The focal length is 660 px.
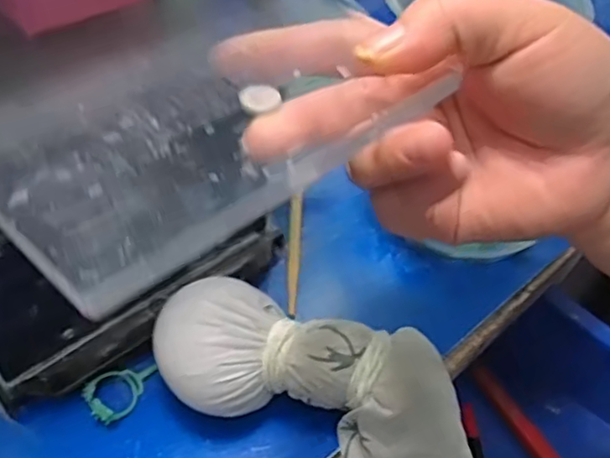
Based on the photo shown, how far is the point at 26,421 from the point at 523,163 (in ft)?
0.771

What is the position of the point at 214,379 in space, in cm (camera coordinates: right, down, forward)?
(-3.7, 6.2, 26.4)

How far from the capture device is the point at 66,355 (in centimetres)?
29.4

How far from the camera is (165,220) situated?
0.505 feet

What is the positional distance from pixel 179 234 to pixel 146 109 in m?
0.051

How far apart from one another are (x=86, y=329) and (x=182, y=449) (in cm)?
7.0

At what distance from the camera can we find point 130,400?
0.297 meters

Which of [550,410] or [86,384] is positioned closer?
[86,384]

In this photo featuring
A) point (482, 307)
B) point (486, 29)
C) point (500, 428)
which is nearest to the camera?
point (486, 29)

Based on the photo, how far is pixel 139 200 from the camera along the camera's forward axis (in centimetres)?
15.7

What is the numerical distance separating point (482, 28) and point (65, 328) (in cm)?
21.3

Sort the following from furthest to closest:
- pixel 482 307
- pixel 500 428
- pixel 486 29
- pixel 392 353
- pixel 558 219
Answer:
pixel 500 428, pixel 482 307, pixel 392 353, pixel 558 219, pixel 486 29

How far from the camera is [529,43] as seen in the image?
0.194m

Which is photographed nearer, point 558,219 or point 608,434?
point 558,219

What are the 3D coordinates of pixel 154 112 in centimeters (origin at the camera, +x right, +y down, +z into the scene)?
(-4.2, -3.2, 18.8)

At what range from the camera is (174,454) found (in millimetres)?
283

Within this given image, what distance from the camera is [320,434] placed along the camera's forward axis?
0.293 metres

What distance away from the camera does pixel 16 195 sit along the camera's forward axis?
0.162m

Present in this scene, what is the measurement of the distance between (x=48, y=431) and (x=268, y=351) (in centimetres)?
10.6

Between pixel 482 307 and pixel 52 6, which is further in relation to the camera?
pixel 482 307

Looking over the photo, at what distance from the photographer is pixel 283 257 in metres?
0.360

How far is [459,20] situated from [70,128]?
11.3cm

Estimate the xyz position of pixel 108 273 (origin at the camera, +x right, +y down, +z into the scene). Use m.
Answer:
(-0.044, 0.010, 0.146)
